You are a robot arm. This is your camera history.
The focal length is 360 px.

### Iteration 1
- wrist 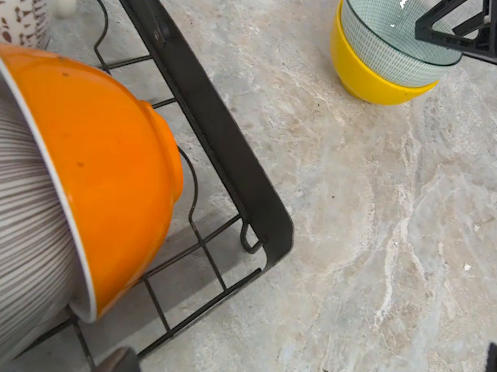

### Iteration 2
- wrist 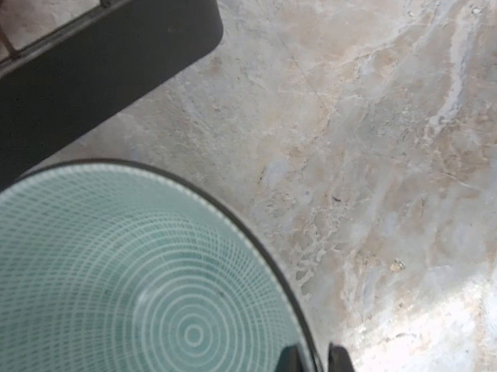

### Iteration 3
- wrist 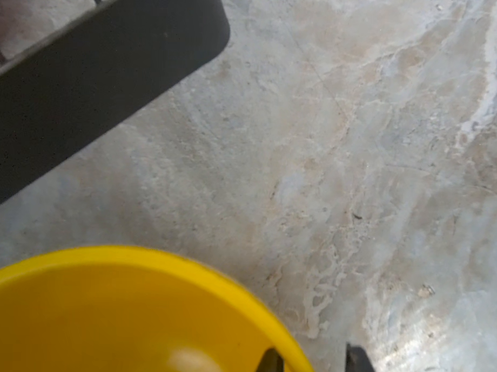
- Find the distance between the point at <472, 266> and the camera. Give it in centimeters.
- Close to 12.8 cm.
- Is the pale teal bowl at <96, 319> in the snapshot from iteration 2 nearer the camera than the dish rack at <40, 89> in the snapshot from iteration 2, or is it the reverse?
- I'd say the dish rack.
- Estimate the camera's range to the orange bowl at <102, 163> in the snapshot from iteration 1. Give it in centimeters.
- Around 13.8 cm.
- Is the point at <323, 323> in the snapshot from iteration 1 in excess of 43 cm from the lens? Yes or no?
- no
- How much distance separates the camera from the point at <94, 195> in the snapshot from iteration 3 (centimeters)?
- About 14.7 cm from the camera.
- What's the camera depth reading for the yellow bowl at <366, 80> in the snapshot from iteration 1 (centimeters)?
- 28.1 cm.
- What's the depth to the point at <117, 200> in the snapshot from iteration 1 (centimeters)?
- About 14.2 cm.
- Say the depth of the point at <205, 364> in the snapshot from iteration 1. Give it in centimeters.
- Around 22.3 cm.
